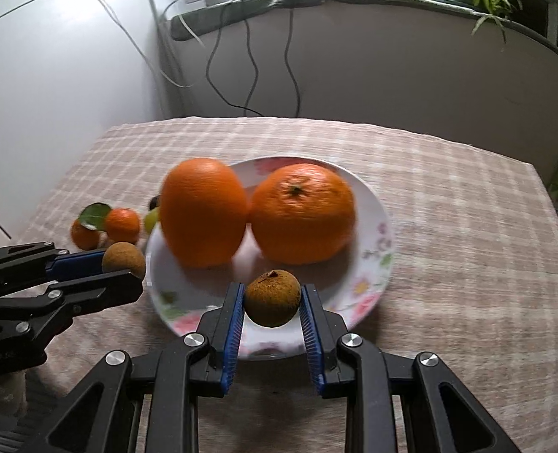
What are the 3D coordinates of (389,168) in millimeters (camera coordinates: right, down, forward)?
(120, -63, 260)

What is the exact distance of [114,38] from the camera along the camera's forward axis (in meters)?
0.41

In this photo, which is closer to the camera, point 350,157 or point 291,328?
point 291,328

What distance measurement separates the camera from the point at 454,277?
16.8 centimetres

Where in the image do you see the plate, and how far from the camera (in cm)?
(383, 229), 17.1 cm

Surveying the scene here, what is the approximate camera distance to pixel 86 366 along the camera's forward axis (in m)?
0.15

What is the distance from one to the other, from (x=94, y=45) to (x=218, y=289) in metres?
0.62

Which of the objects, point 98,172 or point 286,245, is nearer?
point 286,245

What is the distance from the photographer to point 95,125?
456 mm

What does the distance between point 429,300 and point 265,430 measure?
0.461ft

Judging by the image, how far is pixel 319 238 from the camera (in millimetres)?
152

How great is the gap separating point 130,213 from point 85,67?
468 mm

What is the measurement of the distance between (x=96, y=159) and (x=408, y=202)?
0.50 meters

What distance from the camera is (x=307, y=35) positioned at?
1.519 feet

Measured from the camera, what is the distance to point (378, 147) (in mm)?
285

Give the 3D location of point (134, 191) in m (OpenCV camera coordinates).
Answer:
(-0.184, -0.045, 0.294)

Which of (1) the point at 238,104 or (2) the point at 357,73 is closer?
(2) the point at 357,73

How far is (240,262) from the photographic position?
0.651 ft
